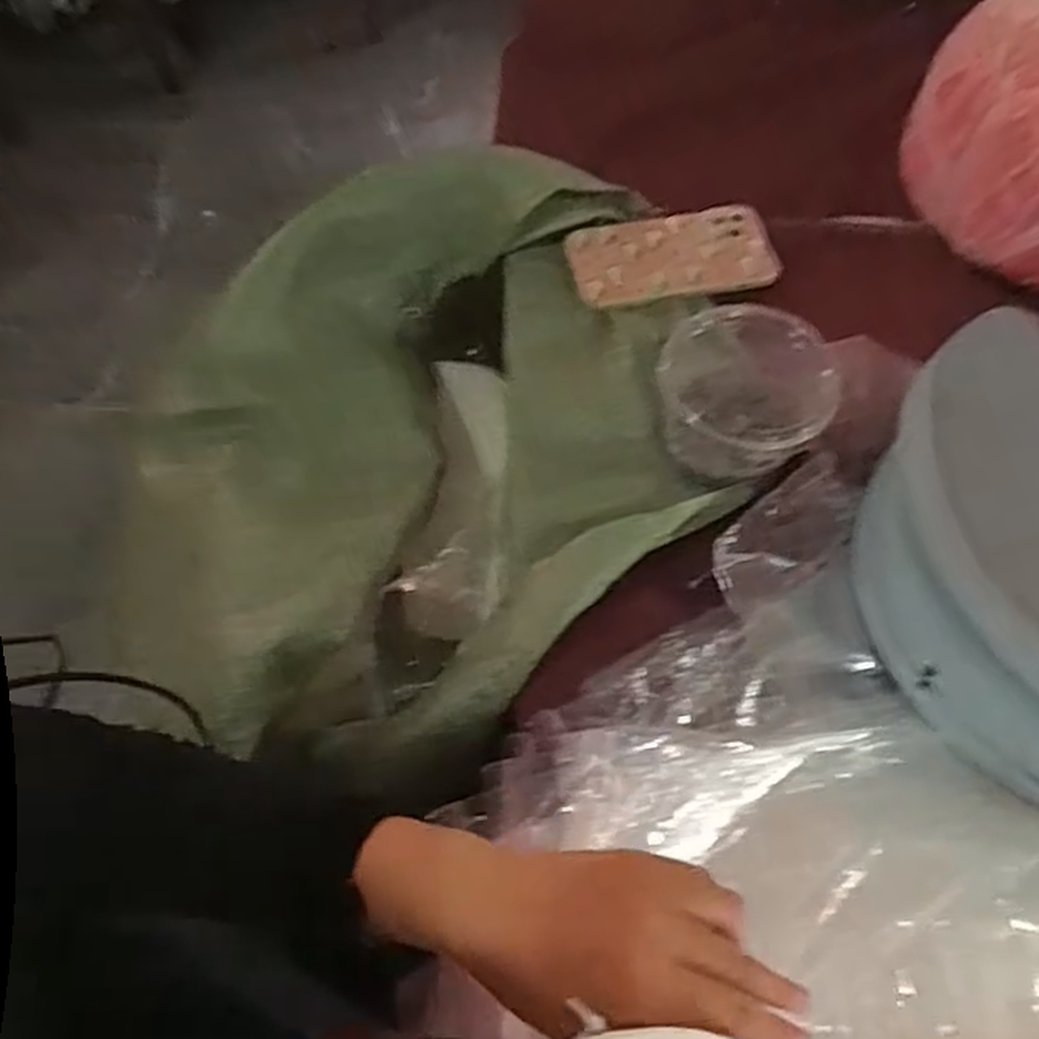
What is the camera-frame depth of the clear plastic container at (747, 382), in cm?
61.1
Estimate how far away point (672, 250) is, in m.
0.693
